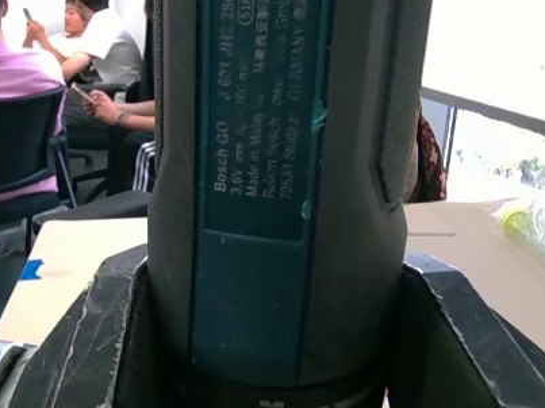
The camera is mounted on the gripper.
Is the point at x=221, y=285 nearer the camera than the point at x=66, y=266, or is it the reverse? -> Looks like the point at x=221, y=285.
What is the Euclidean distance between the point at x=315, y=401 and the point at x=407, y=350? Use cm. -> Roughly 1.6 cm.
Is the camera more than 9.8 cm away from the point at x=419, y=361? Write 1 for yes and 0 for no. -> 0
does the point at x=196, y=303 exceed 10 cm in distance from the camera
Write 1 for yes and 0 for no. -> 0
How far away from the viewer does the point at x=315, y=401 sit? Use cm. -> Estimated at 7.2 cm.
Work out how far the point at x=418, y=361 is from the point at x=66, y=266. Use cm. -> 54.1 cm or so.
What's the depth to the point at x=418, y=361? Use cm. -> Looks like 7.5 cm.
